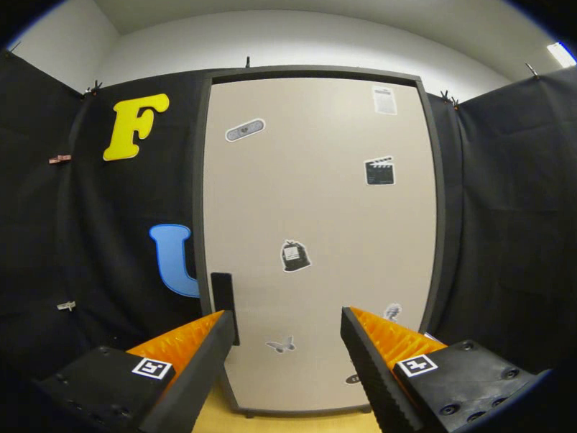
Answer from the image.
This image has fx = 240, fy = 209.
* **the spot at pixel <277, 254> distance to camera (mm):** 319
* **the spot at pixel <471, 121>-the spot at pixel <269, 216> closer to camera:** spot at pixel <269, 216>
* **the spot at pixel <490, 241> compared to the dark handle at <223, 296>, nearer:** dark handle at <223, 296>
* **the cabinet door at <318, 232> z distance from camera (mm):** 313
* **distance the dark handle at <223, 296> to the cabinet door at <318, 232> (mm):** 181
